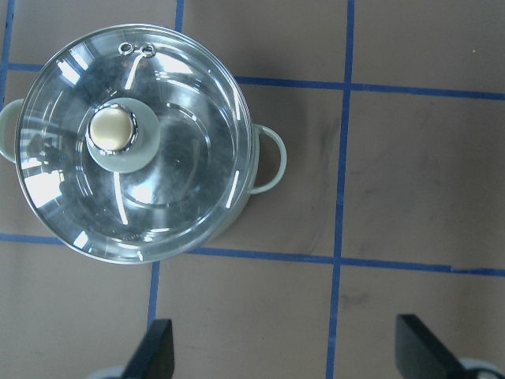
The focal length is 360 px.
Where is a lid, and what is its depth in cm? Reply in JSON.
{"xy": [134, 150], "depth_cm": 32.0}
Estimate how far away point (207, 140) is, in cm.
43.8
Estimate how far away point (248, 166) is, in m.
0.363
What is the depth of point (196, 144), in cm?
43.9
